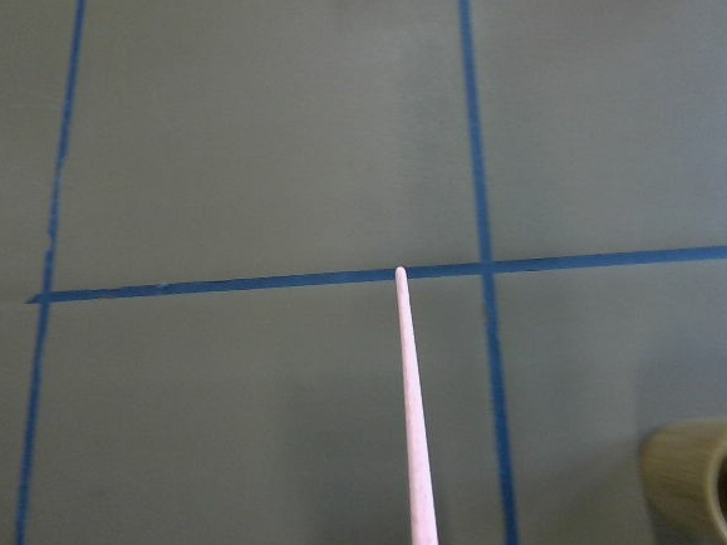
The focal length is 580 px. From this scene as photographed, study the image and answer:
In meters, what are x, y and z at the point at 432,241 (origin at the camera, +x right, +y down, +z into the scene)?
(0.059, -0.026, 0.493)

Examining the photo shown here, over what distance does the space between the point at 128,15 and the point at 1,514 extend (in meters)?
0.492

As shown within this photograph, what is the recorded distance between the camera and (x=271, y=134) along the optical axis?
54.7cm

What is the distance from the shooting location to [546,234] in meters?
0.478

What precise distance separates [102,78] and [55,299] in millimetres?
231

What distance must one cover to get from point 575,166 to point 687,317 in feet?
0.494

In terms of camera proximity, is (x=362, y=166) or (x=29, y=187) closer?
(x=362, y=166)

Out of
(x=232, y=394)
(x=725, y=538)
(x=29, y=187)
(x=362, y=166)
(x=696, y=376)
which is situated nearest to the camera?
(x=725, y=538)

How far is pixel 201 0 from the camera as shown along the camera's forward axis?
1.980ft

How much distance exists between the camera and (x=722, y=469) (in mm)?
405

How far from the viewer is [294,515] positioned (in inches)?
17.83

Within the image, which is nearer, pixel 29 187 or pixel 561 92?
pixel 561 92

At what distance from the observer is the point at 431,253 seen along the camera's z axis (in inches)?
19.32

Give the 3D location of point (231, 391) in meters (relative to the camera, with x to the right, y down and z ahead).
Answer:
(-0.110, 0.099, 0.488)

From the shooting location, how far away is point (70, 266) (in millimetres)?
546

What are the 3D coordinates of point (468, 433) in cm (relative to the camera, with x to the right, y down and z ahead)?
(8.2, 12.5, 44.7)

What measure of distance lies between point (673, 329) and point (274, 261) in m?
0.330

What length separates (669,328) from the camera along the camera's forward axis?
17.45 inches

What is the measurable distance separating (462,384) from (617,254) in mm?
164

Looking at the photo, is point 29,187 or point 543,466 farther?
point 29,187

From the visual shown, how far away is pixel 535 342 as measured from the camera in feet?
1.500

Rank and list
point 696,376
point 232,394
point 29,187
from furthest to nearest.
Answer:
point 29,187 → point 232,394 → point 696,376

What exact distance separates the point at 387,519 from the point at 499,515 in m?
0.084
